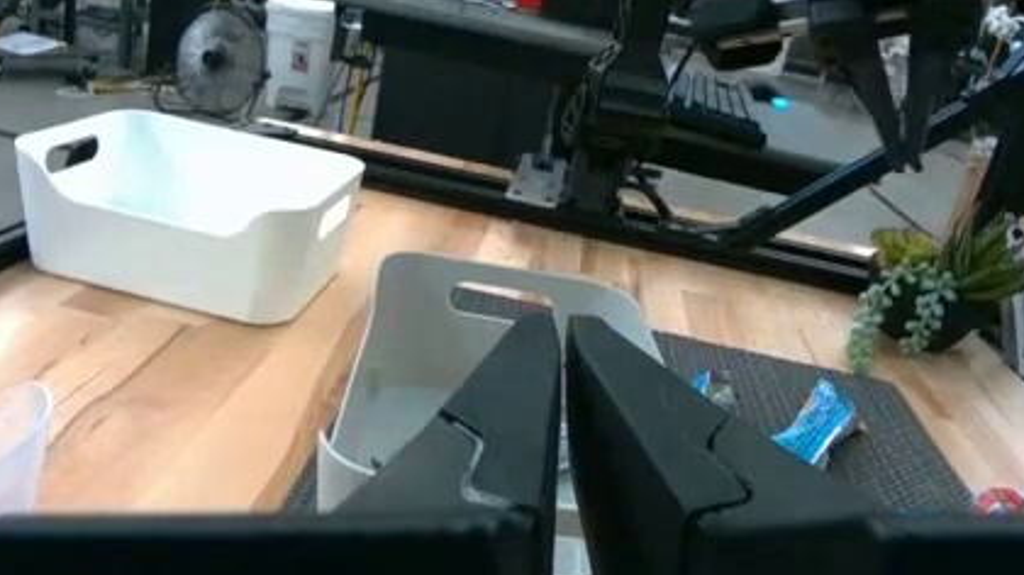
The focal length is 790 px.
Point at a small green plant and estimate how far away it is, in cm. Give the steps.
Position in the image: (978, 266)
Edges: (858, 305), (1019, 248)
Apparent span = √((1019 − 858)² + (305 − 248)²) = 171 px
Actual span ≈ 16.1 cm
Distance from the camera = focal length × actual span ÷ apparent span = 790 × 16.1 ÷ 171 = 74.4 cm
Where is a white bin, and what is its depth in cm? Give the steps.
Position in the image: (159, 247)
Edges: (21, 175), (339, 249)
Apparent span = √((339 − 21)² + (249 − 175)²) = 326 px
Actual span ≈ 24.5 cm
Distance from the camera = focal length × actual span ÷ apparent span = 790 × 24.5 ÷ 326 = 59.4 cm
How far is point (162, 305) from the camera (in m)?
0.595
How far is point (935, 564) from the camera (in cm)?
3.5
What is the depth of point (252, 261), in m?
0.581
